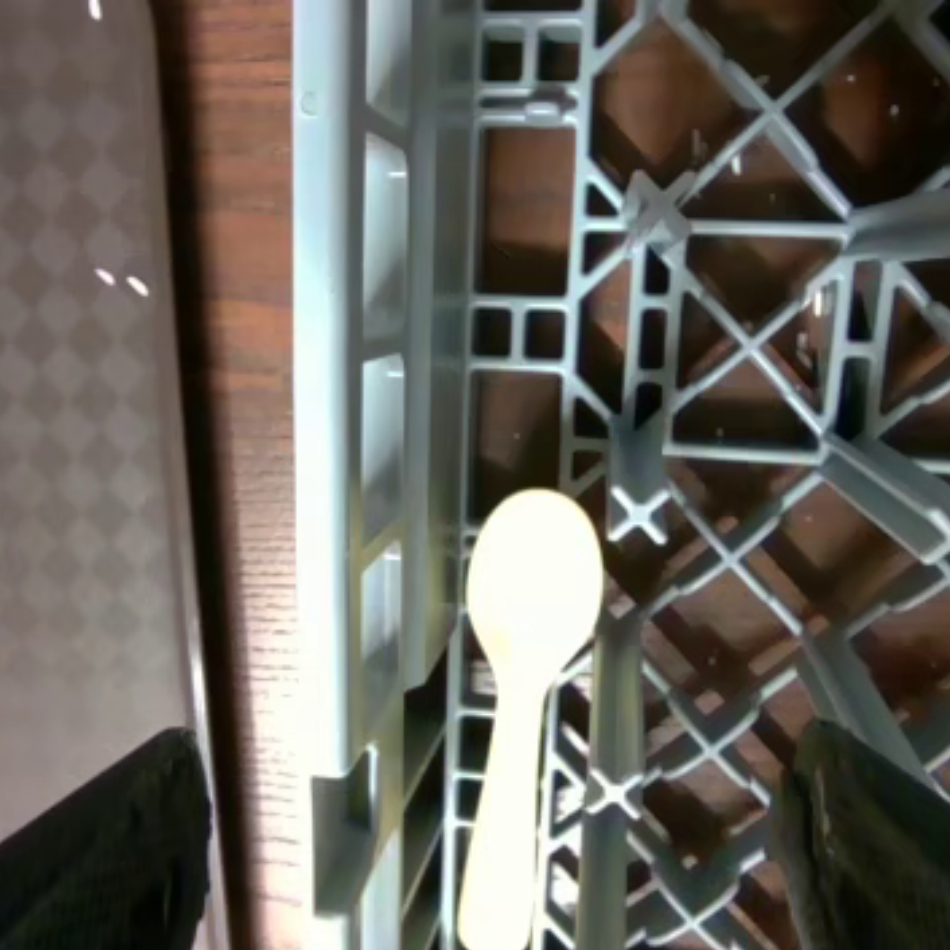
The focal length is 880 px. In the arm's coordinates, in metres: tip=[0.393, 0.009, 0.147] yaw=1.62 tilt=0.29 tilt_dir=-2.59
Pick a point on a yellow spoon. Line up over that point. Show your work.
Yellow spoon: pixel (534, 577)
Spot straight below the gripper: (551, 544)
Gap right in the image ≈ -0.004 m
Gap up in the image ≈ -0.009 m
Image right, in the arm's axes = (cos(yaw), sin(yaw)) = (cos(1.62), sin(1.62)) = (-0.049, 0.999)
Image up, in the arm's axes = (-sin(yaw), cos(yaw)) = (-0.999, -0.049)
Move = gap right × image right + gap up × image up = -0.004 × (-0.049, 0.999) + (-0.009) × (-0.999, -0.049) = (0.009, -0.004) m
Goal = tip + move = (0.393, 0.009) + (0.009, -0.004) = (0.402, 0.005) m
Distance to move = √(0.009² + (-0.004)²) = 0.010 m
Lined up to begin with (within 0.02 m)? 0.010 < 0.02, so yes
